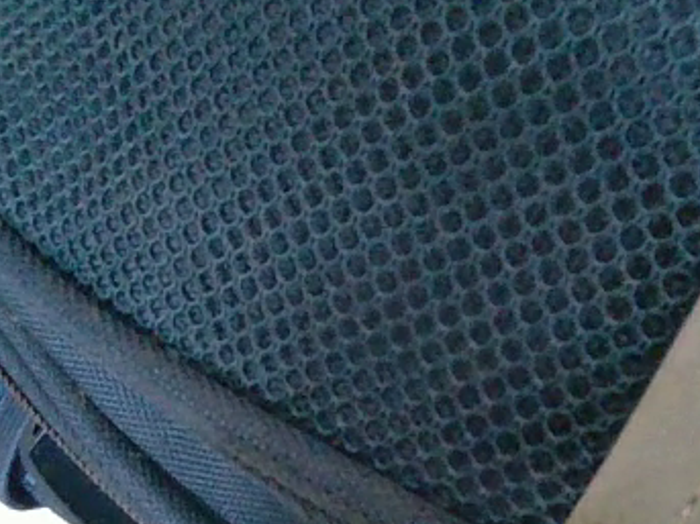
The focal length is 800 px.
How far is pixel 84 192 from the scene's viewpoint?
8.7cm

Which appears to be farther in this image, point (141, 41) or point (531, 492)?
point (141, 41)

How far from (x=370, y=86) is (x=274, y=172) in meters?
0.012

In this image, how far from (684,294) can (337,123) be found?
0.034 meters

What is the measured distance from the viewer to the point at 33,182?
0.092 metres

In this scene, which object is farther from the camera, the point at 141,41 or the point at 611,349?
the point at 141,41

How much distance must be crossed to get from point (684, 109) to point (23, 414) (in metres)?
0.131

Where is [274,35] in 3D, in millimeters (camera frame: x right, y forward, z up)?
(-7, 79, 21)

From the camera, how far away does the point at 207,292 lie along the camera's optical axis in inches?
3.10

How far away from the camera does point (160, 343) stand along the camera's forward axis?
81 mm

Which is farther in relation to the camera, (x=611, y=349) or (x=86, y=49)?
(x=86, y=49)

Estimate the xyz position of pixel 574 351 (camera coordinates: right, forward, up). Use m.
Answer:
(0.019, 0.065, -0.007)

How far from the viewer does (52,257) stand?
9.0 cm

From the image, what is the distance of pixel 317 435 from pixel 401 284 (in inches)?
0.62

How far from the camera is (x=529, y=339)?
0.066 m

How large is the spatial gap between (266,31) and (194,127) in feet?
0.038

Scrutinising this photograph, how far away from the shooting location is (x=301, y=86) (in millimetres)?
76

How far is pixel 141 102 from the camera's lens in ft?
0.280

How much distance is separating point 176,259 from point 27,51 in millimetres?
32

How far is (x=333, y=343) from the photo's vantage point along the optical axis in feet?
0.237

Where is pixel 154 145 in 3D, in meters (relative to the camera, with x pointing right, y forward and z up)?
(-0.020, 0.084, 0.012)
